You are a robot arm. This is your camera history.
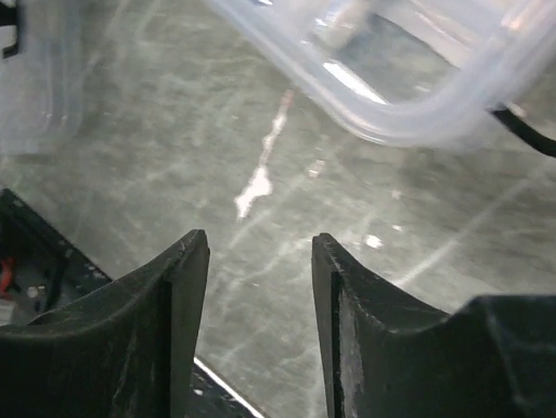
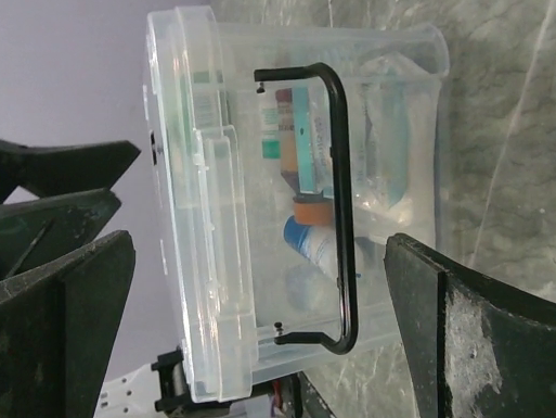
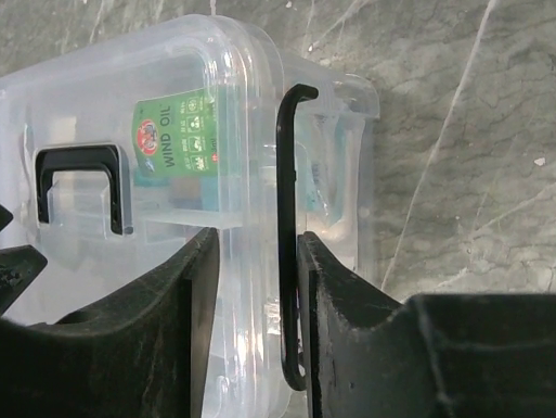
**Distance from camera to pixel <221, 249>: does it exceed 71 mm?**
Yes.

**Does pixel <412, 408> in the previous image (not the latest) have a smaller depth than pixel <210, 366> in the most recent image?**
No.

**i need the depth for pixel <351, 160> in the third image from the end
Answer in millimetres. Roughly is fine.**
240 mm.

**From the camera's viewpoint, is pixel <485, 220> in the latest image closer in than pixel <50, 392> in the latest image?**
No.

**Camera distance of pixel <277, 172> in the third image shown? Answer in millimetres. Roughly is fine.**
149 mm.

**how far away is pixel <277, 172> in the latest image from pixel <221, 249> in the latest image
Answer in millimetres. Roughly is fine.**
35 mm.

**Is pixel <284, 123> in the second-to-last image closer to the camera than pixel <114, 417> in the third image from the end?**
No.

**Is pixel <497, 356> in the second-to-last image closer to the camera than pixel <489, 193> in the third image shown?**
Yes.

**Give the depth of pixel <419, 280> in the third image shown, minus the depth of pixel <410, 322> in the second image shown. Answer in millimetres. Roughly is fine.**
124 mm.

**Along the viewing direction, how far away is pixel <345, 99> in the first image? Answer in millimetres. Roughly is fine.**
109 mm.

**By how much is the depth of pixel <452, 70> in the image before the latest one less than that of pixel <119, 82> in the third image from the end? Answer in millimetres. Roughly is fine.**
132 mm.

